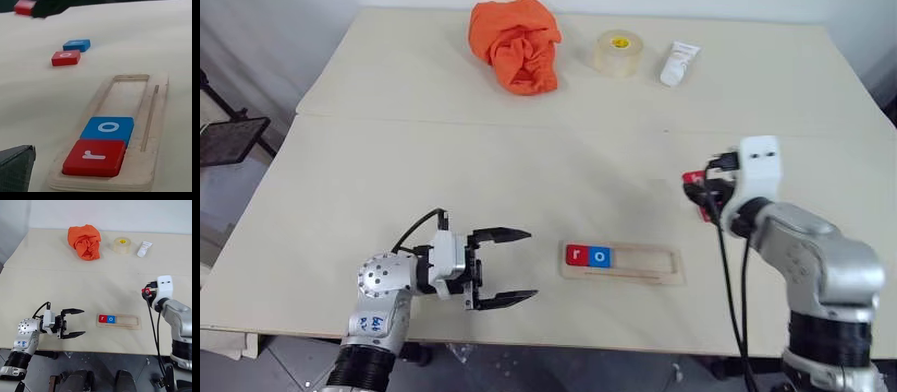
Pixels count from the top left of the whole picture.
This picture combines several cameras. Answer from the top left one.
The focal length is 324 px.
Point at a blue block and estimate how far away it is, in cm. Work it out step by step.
Position in the image: (77, 44)
Edge pixels: (62, 45), (90, 45)
Size in pixels = 90 − 62 = 28 px
Actual size ≈ 3.9 cm
Depth = focal length × actual size / size in pixels = 324 × 3.9 / 28 = 45.1 cm
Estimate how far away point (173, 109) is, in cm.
27.4
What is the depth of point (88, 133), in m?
0.234
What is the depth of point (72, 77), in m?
0.362
